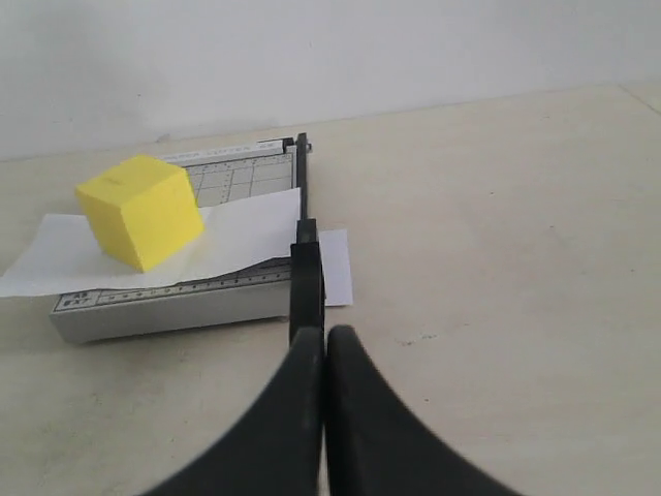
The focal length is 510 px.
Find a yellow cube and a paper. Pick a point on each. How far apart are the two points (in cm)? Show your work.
Yellow cube: at (138, 206), depth ≈ 37.7 cm
Paper: at (249, 231), depth ≈ 42.3 cm
Offset in the image plane ≈ 7.7 cm
Depth offset = 42.3 − 37.7 = 4.6 cm
Straight-line distance = √(offset in the image plane² + depth offset²) = √(7.7² + 4.6²) = 9.0 cm
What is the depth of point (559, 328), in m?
0.350
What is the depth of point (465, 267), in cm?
41.1
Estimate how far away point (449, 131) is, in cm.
60.6
